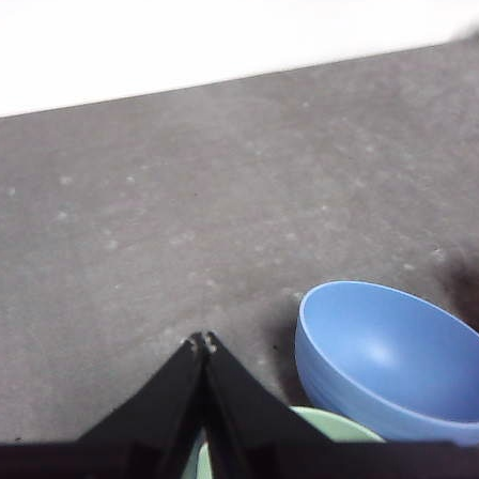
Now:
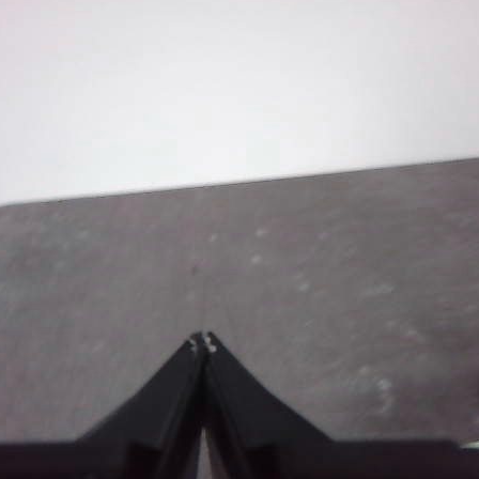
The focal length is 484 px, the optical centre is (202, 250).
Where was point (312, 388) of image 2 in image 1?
[121, 360]
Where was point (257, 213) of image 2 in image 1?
[60, 154]
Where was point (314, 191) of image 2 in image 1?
[120, 121]
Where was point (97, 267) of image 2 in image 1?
out of view
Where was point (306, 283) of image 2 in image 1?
[114, 240]
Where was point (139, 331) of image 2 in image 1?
out of view
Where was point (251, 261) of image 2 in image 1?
[57, 218]
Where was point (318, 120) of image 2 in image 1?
[115, 38]
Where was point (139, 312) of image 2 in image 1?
out of view
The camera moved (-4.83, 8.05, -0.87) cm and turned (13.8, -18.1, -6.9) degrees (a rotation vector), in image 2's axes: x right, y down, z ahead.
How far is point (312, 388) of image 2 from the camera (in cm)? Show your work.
In image 1: (121, 360)
Lens distortion: small
With the camera's turn undone = (121, 360) rotated by (-13.8, 18.1, 6.9) degrees = (254, 489)
Parallax in y = 489 - 388 = 101 px
Pixels from centre = 489 - 250 = 239 px
Depth = (focal length × move down - pixels from centre × move ahead) / parallax = (484 × 8.05 - 239 × (-0.87)) / 101 = (3896.2 - (-207.93)) / 101 = 4104.13 / 101 = 40.6 cm
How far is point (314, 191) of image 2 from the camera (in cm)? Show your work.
In image 1: (120, 121)
Lens distortion: small
With the camera's turn undone = (120, 121) rotated by (-13.8, 18.1, 6.9) degrees = (283, 242)
Parallax in y = 242 - 191 = 51 px
Pixels from centre = 242 - 250 = -8 px
Depth = (focal length × move down - pixels from centre × move ahead) / parallax = (484 × 8.05 - (-8) × (-0.87)) / 51 = (3896.2 - 6.96) / 51 = 3889.24 / 51 = 76.3 cm
